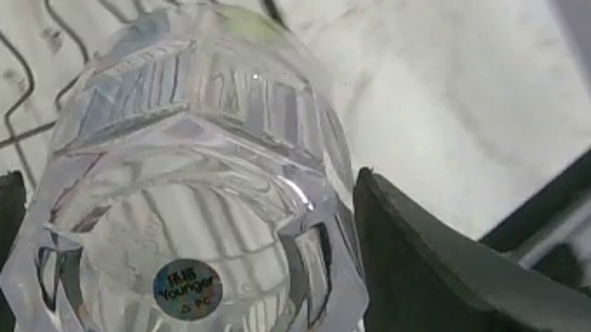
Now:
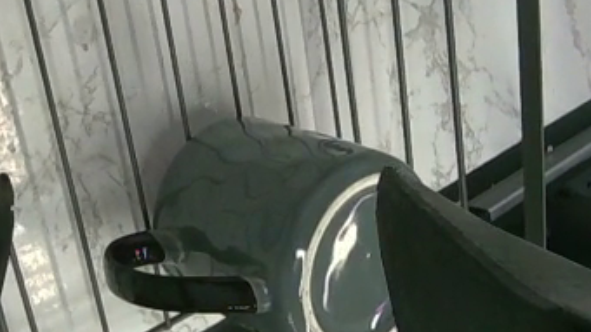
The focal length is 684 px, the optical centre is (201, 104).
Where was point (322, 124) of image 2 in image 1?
hidden
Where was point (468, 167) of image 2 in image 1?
hidden
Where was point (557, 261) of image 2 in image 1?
on the gripper
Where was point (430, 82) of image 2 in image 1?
hidden
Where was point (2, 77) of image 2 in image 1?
out of view
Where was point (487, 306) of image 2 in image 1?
on the gripper
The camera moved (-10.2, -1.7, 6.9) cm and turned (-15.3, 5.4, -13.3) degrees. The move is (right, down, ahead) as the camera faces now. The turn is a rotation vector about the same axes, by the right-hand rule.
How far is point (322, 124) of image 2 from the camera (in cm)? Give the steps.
In image 1: hidden, so can't triangulate
Depth ≈ 38.8 cm
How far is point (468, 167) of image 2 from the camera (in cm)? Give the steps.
In image 1: hidden, so can't triangulate
Depth ≈ 47.7 cm
